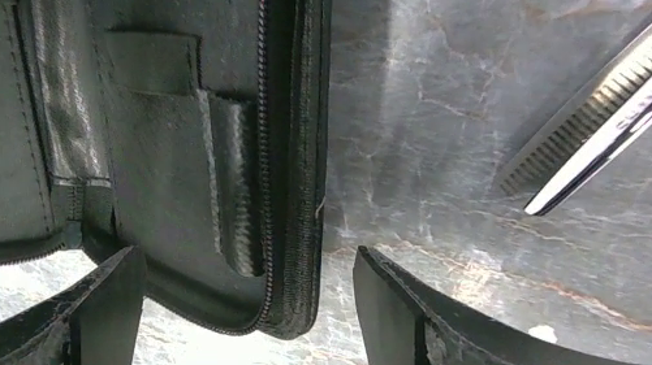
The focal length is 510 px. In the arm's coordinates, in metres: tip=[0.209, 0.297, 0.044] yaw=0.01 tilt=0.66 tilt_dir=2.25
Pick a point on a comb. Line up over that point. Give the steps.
Comb: pixel (630, 92)
Going straight down, the gripper lands at: (254, 254)
Gap right in the picture ≈ 0.088 m
Gap up in the picture ≈ 0.050 m
Picture right, in the arm's axes = (cos(yaw), sin(yaw)) = (cos(0.01), sin(0.01)) = (1.000, 0.010)
Picture up, in the arm's axes = (-sin(yaw), cos(yaw)) = (-0.010, 1.000)
Move = gap right × picture right + gap up × picture up = 0.088 × (1.000, 0.010) + 0.050 × (-0.010, 1.000) = (0.087, 0.051) m
New position = tip + move = (0.209, 0.297) + (0.087, 0.051) = (0.296, 0.348) m
Distance to move = √(0.087² + 0.051²) = 0.101 m
Already lined up (within 0.02 m)? 0.101 ≥ 0.02, so no
